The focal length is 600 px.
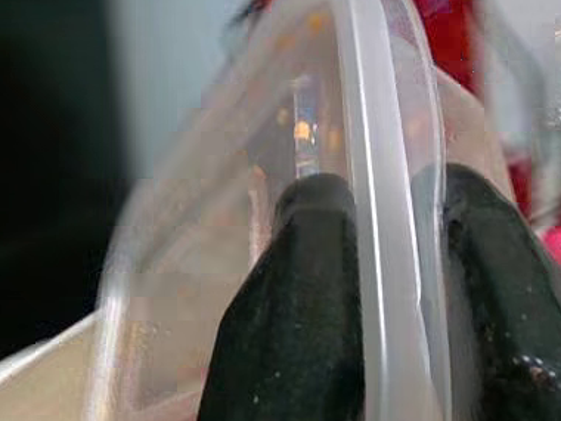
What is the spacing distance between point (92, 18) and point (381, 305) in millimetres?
892

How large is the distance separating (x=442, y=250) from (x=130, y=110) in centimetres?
86.4

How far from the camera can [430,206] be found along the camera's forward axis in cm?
7.9

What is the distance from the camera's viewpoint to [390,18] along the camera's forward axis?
10.3 centimetres

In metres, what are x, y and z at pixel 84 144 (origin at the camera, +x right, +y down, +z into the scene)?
(-0.268, -0.094, 0.850)

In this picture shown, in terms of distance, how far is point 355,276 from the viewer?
0.070 m

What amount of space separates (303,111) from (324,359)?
0.079 m

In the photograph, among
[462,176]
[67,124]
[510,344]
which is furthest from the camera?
[67,124]

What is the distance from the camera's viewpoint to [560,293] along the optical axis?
6.3 cm

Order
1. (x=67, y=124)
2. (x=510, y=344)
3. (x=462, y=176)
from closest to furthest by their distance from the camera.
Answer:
(x=510, y=344), (x=462, y=176), (x=67, y=124)

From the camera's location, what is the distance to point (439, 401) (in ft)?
0.226

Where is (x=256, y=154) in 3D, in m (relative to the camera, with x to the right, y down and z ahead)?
(-0.006, -0.015, 0.154)

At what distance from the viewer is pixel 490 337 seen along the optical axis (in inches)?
2.40

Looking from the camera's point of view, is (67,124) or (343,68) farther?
(67,124)

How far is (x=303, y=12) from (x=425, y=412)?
88 mm

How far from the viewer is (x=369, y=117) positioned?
0.282 feet

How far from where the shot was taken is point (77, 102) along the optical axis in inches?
33.17

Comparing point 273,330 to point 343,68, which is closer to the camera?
point 273,330

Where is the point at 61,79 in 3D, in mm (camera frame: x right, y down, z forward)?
(-290, -177, 816)

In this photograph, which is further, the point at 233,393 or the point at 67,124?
the point at 67,124

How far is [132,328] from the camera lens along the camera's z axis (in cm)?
20.9
